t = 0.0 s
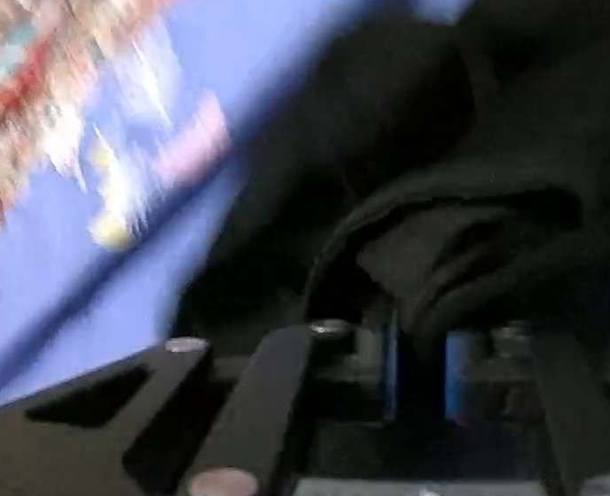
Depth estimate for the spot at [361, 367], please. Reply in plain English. It's about 9.4 cm away.
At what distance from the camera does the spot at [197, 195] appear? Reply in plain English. Close to 50.2 cm.
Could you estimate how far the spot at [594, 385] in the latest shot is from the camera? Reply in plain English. 7.4 cm.
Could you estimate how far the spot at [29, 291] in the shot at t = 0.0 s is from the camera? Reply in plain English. The spot at [29, 291] in the shot at t = 0.0 s sits about 65.1 cm away.
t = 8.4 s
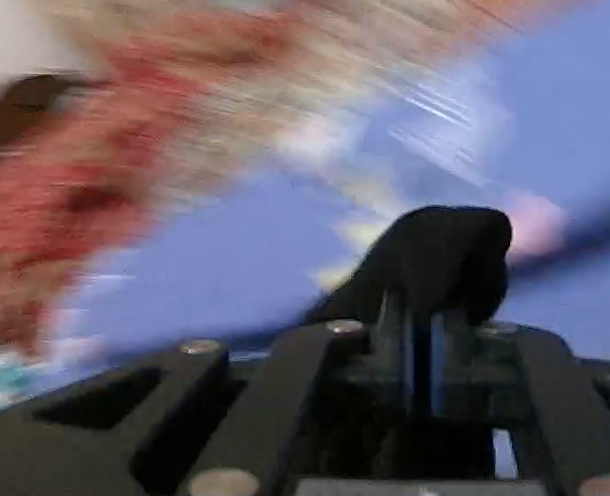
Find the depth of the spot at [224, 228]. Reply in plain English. The depth is 65.9 cm.
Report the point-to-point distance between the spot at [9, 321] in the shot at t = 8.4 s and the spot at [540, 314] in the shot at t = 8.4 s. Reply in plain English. Straight line: 80.0 cm.
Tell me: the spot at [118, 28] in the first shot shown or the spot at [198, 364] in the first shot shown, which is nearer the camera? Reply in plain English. That would be the spot at [198, 364] in the first shot shown.
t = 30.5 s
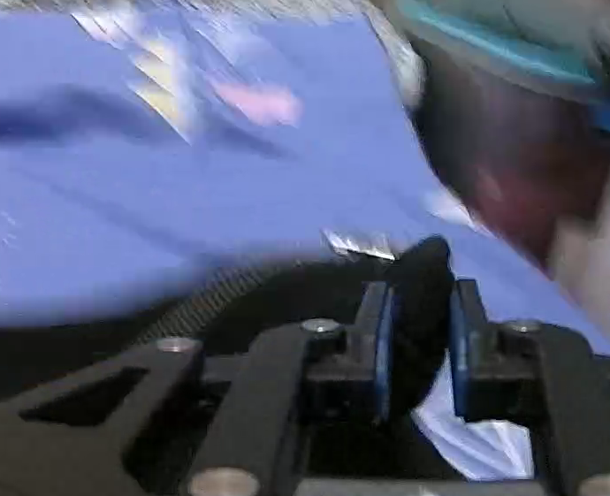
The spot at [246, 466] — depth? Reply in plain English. Looks like 6.4 cm.
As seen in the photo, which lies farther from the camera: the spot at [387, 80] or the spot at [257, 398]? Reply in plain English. I'd go with the spot at [387, 80].
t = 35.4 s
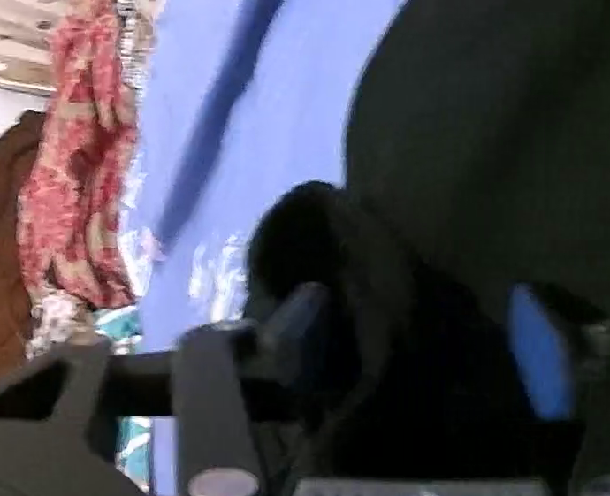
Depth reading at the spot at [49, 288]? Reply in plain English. About 109.6 cm from the camera.
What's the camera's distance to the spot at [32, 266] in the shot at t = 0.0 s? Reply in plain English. Roughly 65.6 cm.
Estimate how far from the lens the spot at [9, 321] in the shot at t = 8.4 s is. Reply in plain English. Somewhere near 88.2 cm.
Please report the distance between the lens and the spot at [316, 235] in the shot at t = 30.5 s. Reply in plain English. 34.5 cm.
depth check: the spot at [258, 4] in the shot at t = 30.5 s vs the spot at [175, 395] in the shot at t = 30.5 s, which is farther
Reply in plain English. The spot at [258, 4] in the shot at t = 30.5 s lies farther out.
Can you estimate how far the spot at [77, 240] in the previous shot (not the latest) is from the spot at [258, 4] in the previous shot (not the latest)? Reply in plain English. Straight line: 37.8 cm.
